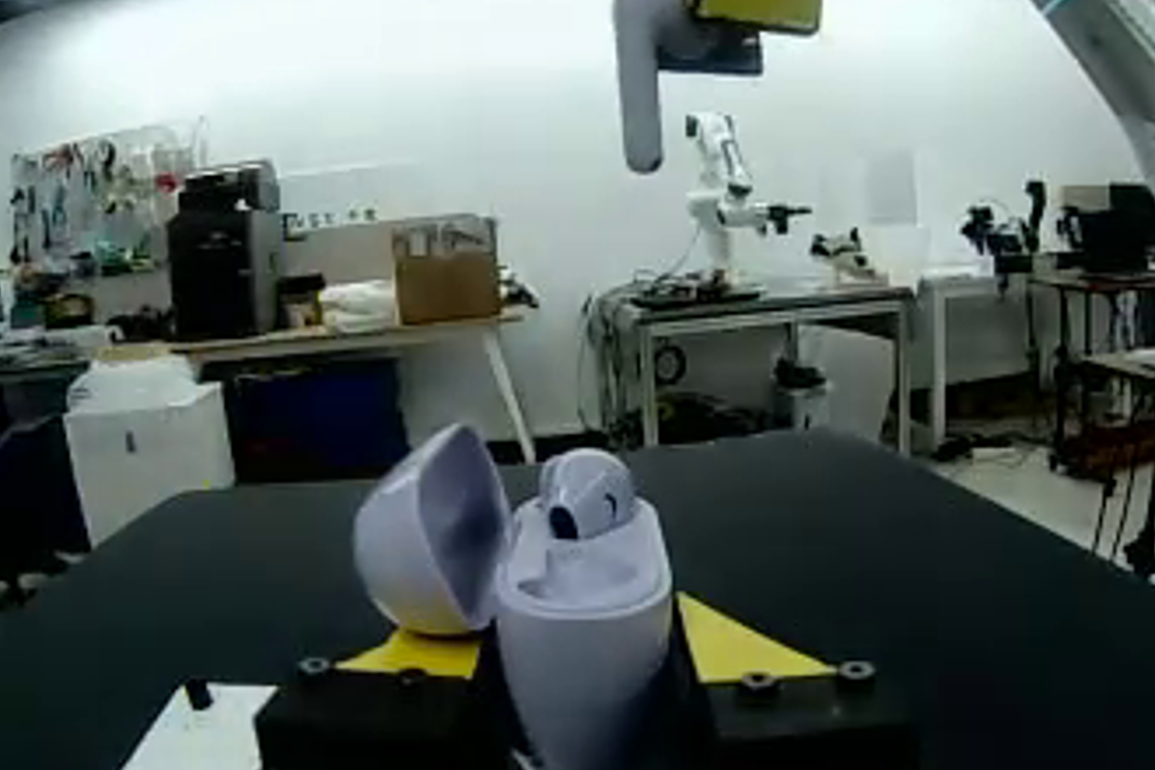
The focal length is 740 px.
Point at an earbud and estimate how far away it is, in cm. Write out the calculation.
Position in the image: (589, 495)
Endpoints: (540, 493), (635, 493)
Size in the image = 635 − 540 = 95 px
Real size ≈ 1.5 cm
Distance = focal length × real size ÷ size in the image = 740 × 1.5 ÷ 95 = 11.7 cm
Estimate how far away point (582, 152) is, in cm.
306.4
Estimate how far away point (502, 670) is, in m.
0.10
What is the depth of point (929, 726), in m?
0.25
